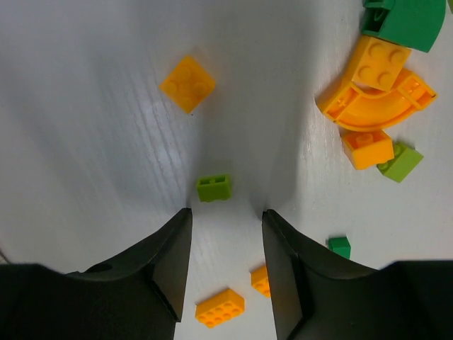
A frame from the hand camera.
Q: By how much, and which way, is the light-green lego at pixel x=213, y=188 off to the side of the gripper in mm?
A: Left 6 millimeters
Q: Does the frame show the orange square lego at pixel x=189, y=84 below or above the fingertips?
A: Above
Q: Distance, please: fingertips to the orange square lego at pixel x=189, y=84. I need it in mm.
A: Approx. 71 millimeters
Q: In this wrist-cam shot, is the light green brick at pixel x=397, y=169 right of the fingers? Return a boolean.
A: True
